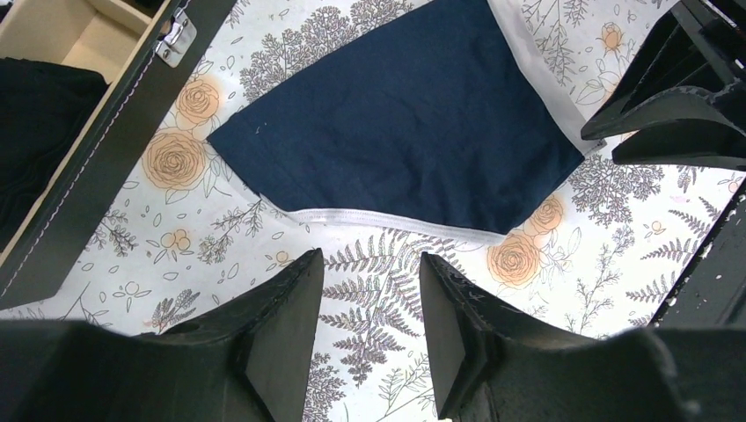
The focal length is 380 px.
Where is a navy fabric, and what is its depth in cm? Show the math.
Location: (407, 131)
Opposite edges: (312, 208), (524, 77)
Size in the image = √((524 - 312)² + (208 - 77)²) = 249 px
Actual size ≈ 17.5 cm
Depth = focal length × actual size / size in the image = 380 × 17.5 / 249 = 26.7 cm
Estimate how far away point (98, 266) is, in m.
0.23
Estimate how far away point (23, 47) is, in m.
0.20
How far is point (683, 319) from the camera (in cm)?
28.0
